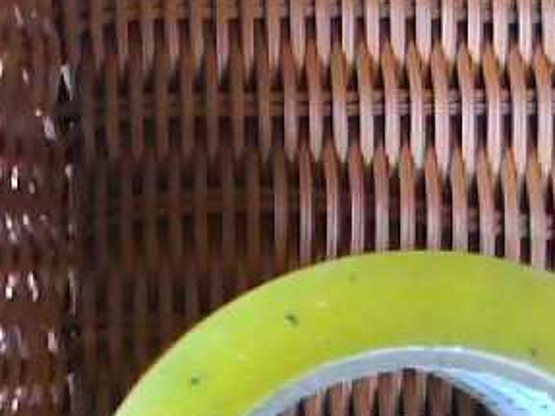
In camera coordinates, the surface at (381, 28) has a depth of 205 millimetres.
Between the surface at (263, 171) and the surface at (362, 281), the one that comes first in depth is the surface at (362, 281).
The depth of the surface at (91, 314) is 192 millimetres.
Of the surface at (521, 399) and the surface at (157, 53), the more remote from the camera is the surface at (157, 53).
As the crow flies, the surface at (91, 314) to the surface at (47, 326) is 10 millimetres.
From the viewpoint of this photo, the surface at (47, 326) is 187 millimetres away.
The distance of the surface at (521, 399) from the surface at (263, 171) is about 70 millimetres.
The distance from the surface at (157, 53) to the surface at (362, 281) is 80 millimetres.
